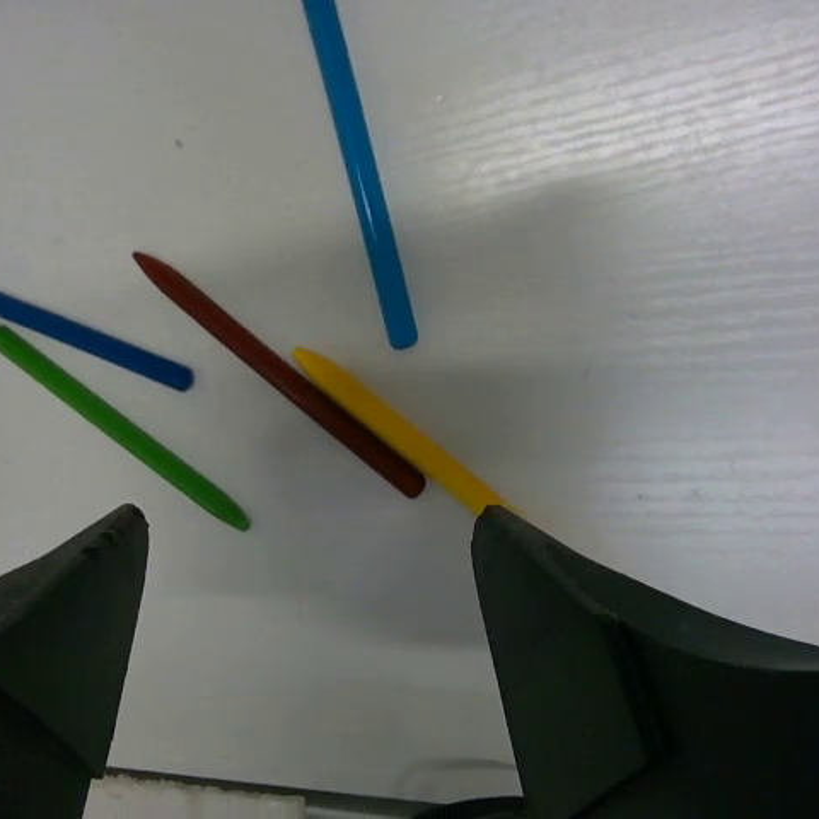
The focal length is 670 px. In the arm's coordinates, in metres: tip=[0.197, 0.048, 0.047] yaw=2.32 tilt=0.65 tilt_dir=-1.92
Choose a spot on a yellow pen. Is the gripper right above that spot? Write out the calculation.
Yellow pen: pixel (330, 376)
Where the gripper would land: (374, 439)
Gap right in the picture ≈ -0.014 m
Gap up in the picture ≈ 0.019 m
Picture right, in the arm's axes = (cos(yaw), sin(yaw)) = (cos(2.32), sin(2.32)) = (-0.681, 0.732)
Picture up, in the arm's axes = (-sin(yaw), cos(yaw)) = (-0.732, -0.681)
Move = gap right · picture right + gap up · picture up = -0.014 · (-0.681, 0.732) + 0.019 · (-0.732, -0.681) = (-0.004, -0.023) m
New position = tip + move = (0.197, 0.048) + (-0.004, -0.023) = (0.193, 0.025) m
Distance to move = √((-0.004)² + (-0.023)²) = 0.023 m
Lined up (within 0.02 m)? 0.023 ≥ 0.02, so no
